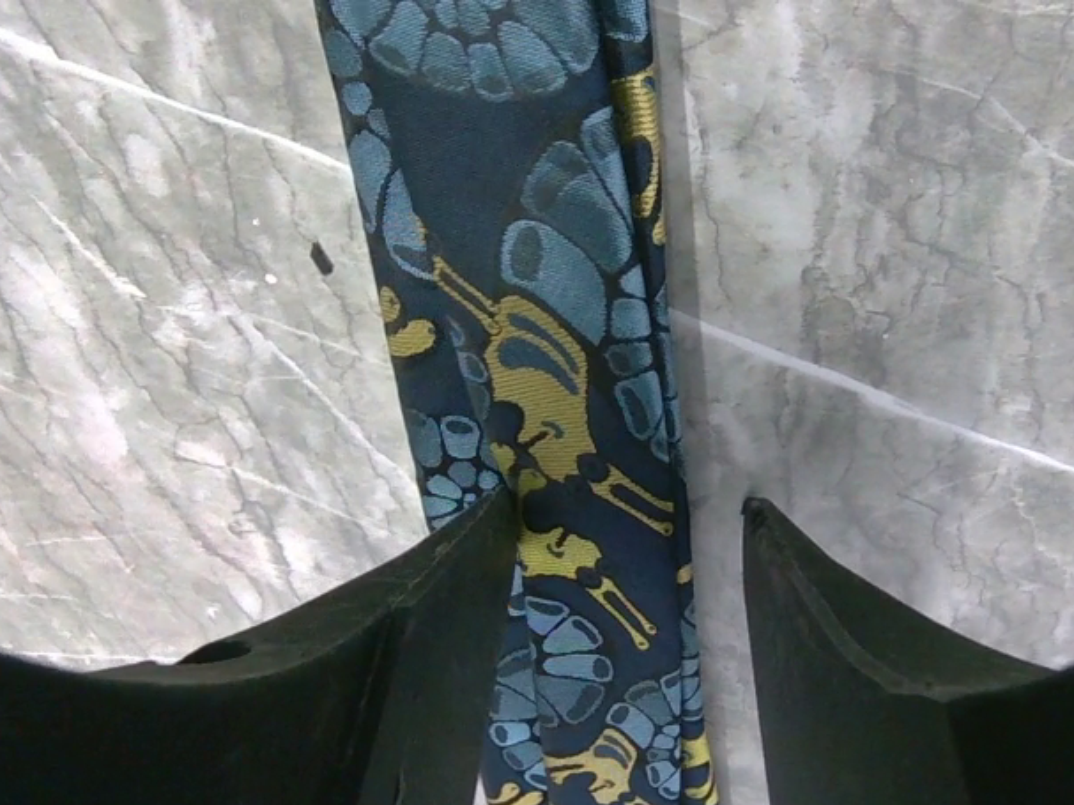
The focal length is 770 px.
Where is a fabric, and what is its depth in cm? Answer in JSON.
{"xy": [496, 89], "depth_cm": 10.5}
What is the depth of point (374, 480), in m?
0.16
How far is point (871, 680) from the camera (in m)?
0.06
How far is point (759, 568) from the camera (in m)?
0.12
